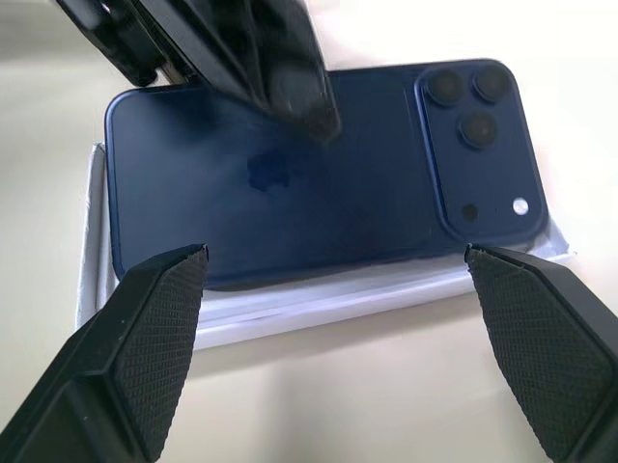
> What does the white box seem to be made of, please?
Cardboard or stiff paper
> Estimate the distance between the camera and the white box near (289,307). Report lengths in inches.
Approx. 5.7 inches.
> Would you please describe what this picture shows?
A dark blue smartphone with an Apple logo and a camera panel lies face down in a shallow white box on a pale surface, with black gripper parts in the foreground.
> Which of point (485,118) and point (161,329) is at the greater distance from the camera?
Point (485,118).
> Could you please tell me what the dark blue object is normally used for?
Making calls and using apps
